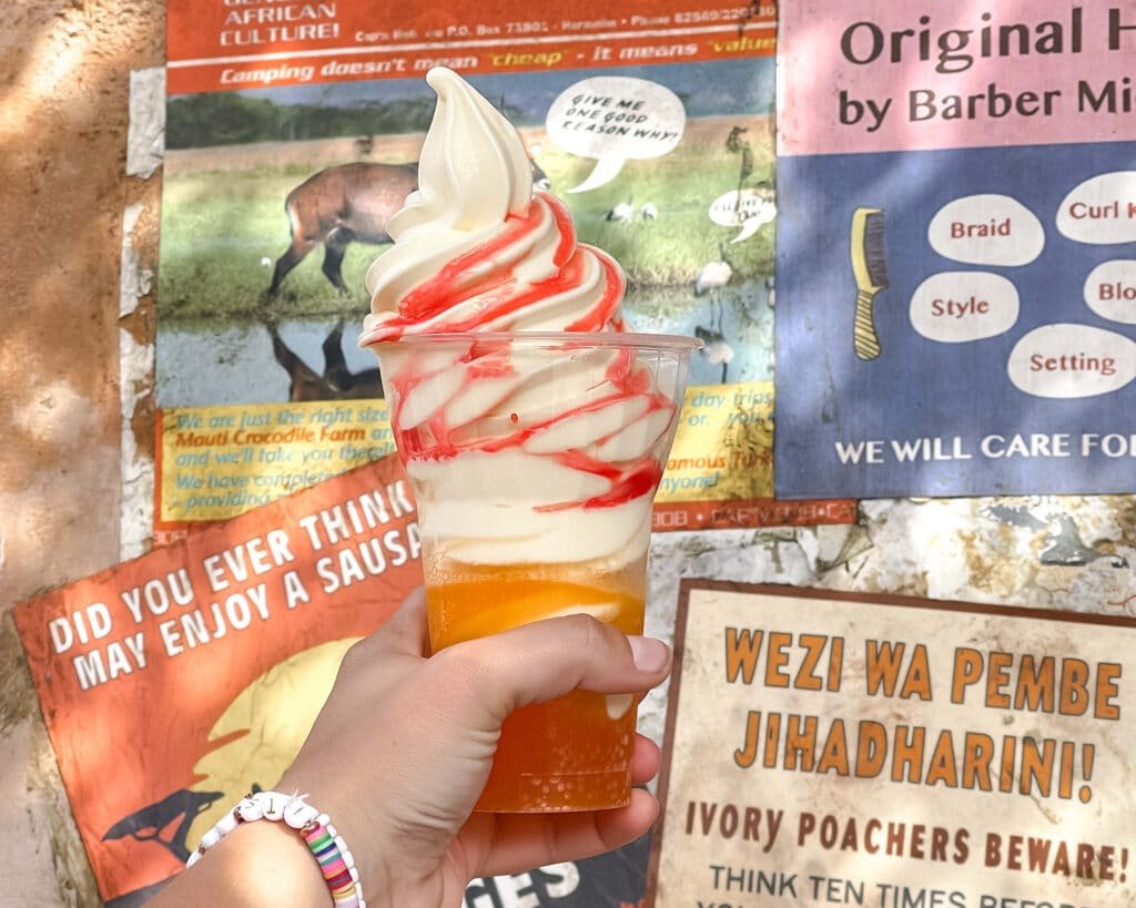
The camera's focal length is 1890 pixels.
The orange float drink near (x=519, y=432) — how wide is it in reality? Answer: 3.2in
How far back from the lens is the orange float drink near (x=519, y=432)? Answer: 20.7in
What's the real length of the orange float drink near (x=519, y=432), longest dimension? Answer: 8.3in
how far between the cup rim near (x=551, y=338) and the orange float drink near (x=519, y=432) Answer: 1.1in
